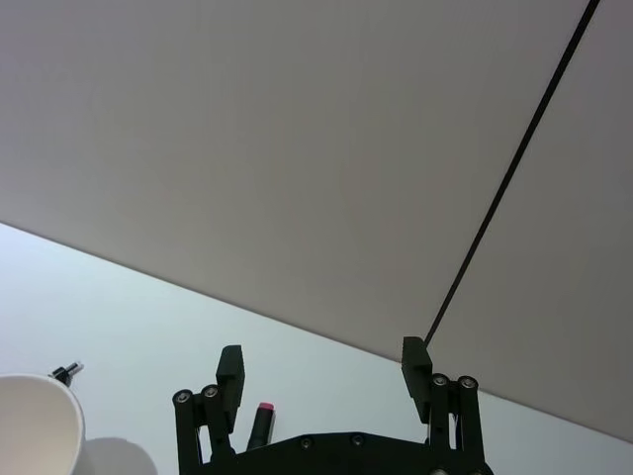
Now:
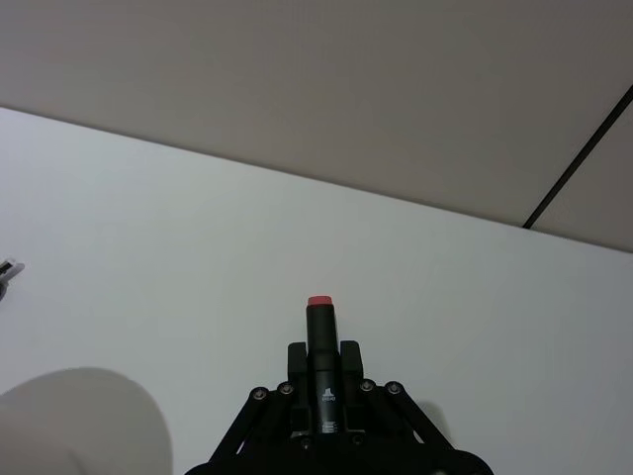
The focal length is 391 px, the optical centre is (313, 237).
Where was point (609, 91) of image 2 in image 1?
[428, 296]
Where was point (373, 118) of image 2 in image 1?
[309, 289]
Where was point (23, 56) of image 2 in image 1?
[102, 223]
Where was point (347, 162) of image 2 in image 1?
[296, 310]
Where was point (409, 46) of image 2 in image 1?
[325, 259]
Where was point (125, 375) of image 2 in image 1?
[132, 442]
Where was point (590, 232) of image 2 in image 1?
[448, 371]
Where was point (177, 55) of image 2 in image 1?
[197, 240]
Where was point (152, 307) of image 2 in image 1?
[156, 397]
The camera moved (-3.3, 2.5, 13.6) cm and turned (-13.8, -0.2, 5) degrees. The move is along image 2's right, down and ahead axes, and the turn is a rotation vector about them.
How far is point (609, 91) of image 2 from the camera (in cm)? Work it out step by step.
In image 1: (428, 296)
Lens distortion: small
Corrected for the turn = (428, 296) rotated by (13.8, 0.2, -5) degrees = (430, 191)
Parallax in x = 430 - 609 = -179 px
Pixels from centre = 430 - 313 = 117 px
Depth = (focal length * move right - pixels from centre * move ahead) / parallax = (391 * (-3.3) - 117 * 13.6) / (-179) = (-1290.3 - 1591.2) / (-179) = -2881.5 / (-179) = 16.1 cm
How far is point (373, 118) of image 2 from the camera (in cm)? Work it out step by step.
In image 1: (309, 289)
Lens distortion: small
Corrected for the turn = (309, 289) rotated by (13.8, 0.2, -5) degrees = (311, 195)
Parallax in y = 195 - 118 = 77 px
Pixels from centre = 195 - 237 = -42 px
Depth = (focal length * move down - pixels from centre * move ahead) / parallax = (391 * 2.5 - (-42) * 13.6) / 77 = (977.5 - (-571.2)) / 77 = 1548.7 / 77 = 20.1 cm
